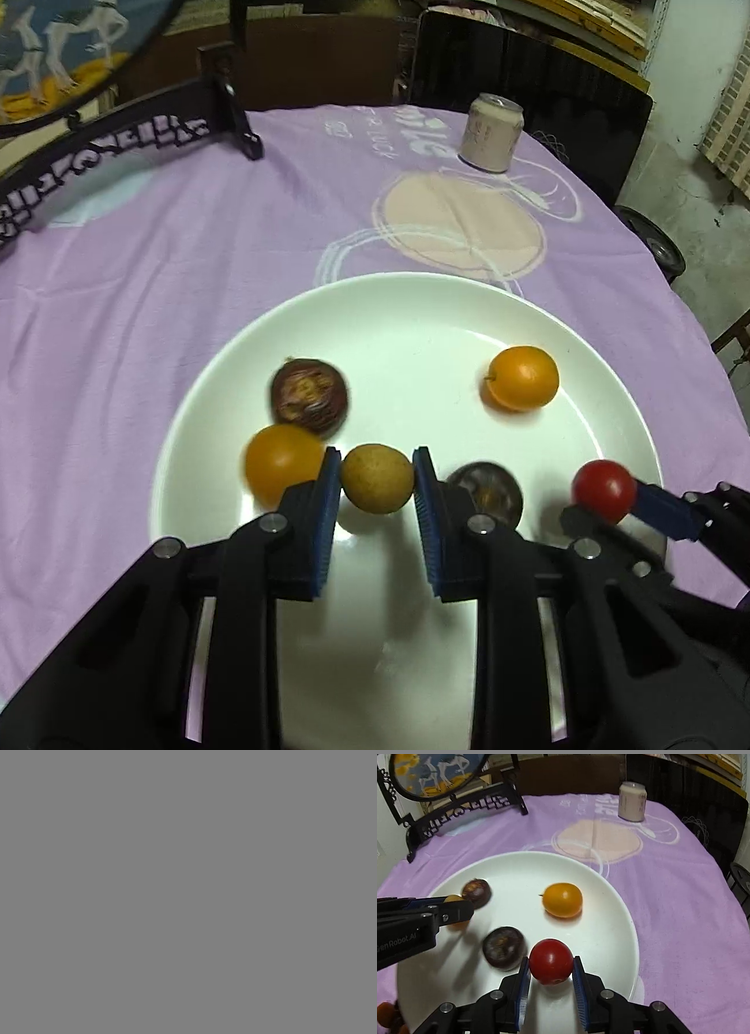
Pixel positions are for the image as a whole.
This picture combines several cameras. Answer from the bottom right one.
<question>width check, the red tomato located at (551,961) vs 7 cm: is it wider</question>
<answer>No.</answer>
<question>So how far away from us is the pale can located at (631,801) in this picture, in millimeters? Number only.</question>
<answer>283</answer>
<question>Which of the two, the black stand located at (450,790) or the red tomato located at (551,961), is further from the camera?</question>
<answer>black stand</answer>
